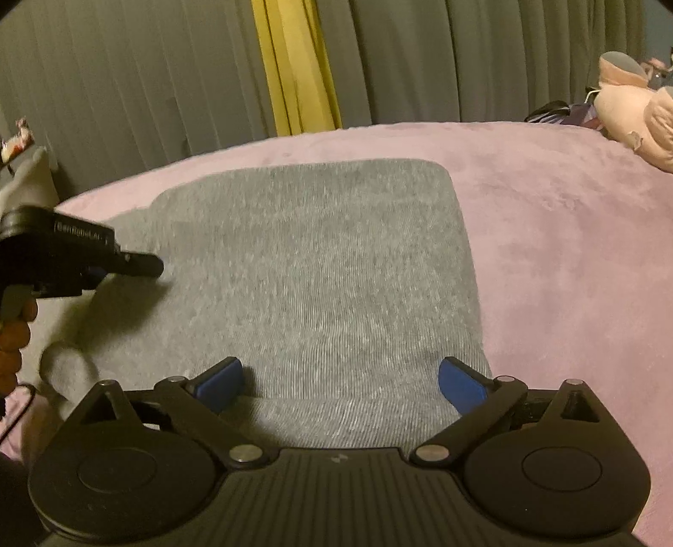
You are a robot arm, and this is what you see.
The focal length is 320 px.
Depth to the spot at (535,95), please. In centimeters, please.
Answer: around 89.6 centimeters
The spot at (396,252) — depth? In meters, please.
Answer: around 0.199 meters
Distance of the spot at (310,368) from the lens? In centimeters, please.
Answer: around 15.5 centimeters
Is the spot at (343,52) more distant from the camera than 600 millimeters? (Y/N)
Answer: Y
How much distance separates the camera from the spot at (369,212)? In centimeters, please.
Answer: around 22.5 centimeters
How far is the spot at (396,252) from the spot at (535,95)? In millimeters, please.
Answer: around 1217 millimeters
